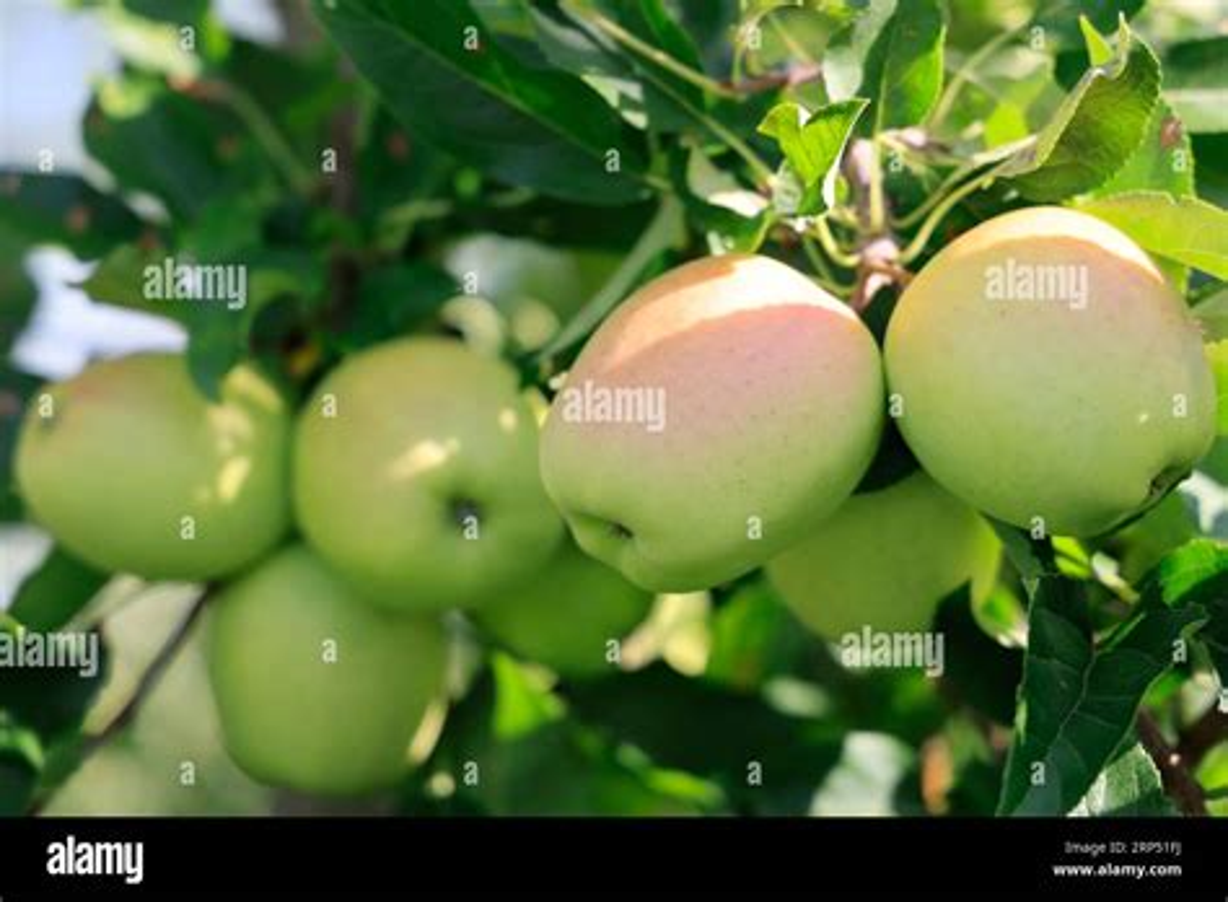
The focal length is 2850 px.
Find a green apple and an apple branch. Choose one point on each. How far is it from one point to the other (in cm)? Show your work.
Green apple: at (713, 423), depth ≈ 61.0 cm
Apple branch: at (138, 690), depth ≈ 79.0 cm
Offset across the image ≈ 16.9 cm
Depth offset = 79.0 - 61.0 = 18.0 cm
Distance = √(offset across the image² + depth offset²) = √(16.9² + 18.0²) = 24.7 cm
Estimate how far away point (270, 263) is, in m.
0.762
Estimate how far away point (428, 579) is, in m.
0.726
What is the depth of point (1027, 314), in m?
0.605
